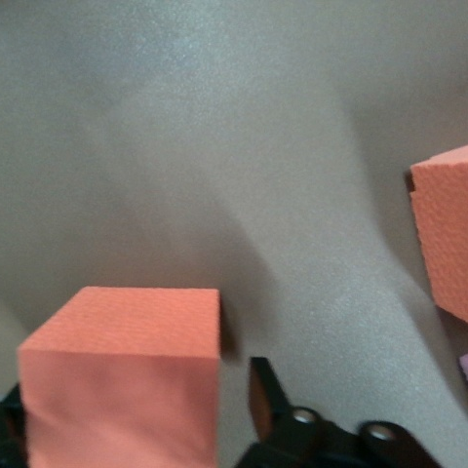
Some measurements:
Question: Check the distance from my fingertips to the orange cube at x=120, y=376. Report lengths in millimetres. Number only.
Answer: 61

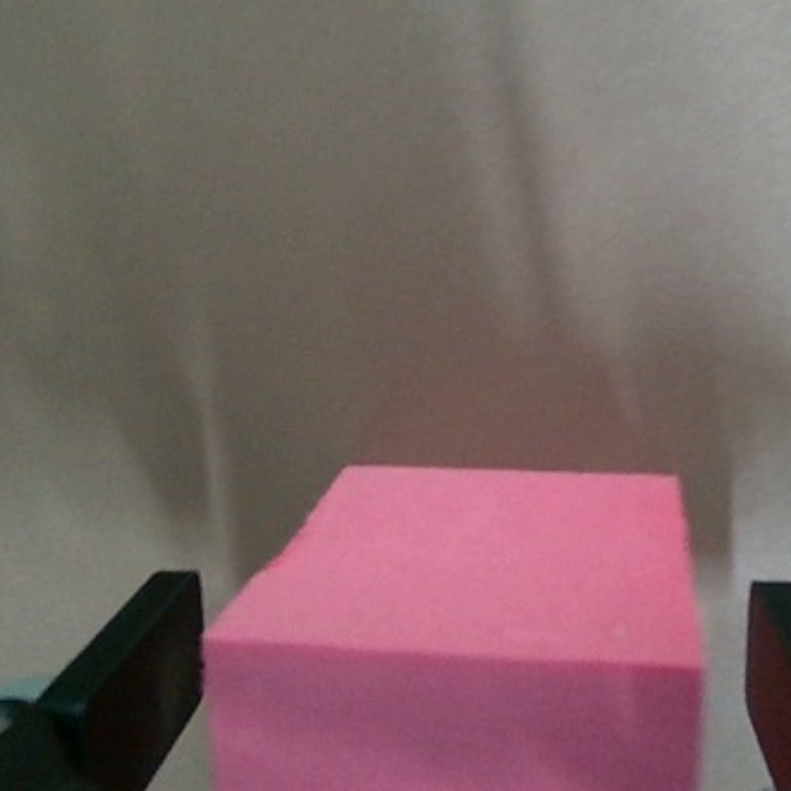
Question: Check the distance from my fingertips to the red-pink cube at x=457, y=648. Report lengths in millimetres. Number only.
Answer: 59

